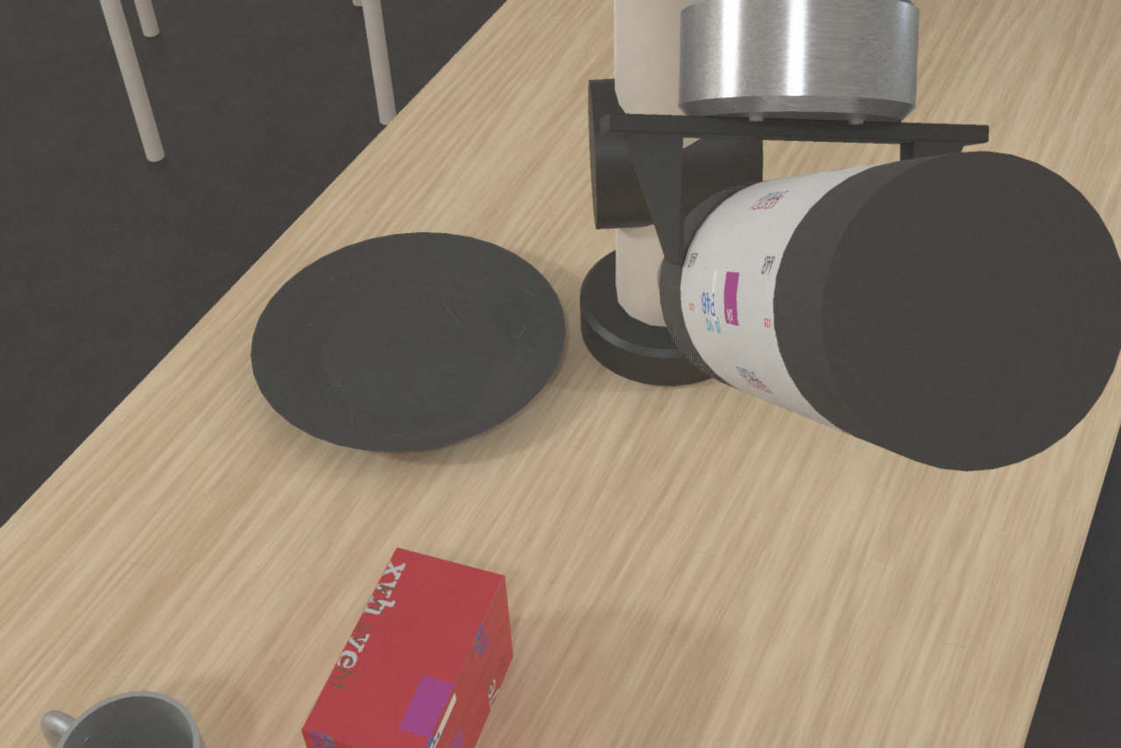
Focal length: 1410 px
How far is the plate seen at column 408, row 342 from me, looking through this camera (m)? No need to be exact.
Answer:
0.99
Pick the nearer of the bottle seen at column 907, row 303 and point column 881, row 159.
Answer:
bottle seen at column 907, row 303
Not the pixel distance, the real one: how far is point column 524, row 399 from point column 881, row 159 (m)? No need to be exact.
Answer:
0.39
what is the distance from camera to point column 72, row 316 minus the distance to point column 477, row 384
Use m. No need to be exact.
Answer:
1.06
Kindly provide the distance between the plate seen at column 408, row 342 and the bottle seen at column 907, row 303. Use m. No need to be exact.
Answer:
0.69
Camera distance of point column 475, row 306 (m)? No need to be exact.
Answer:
1.02
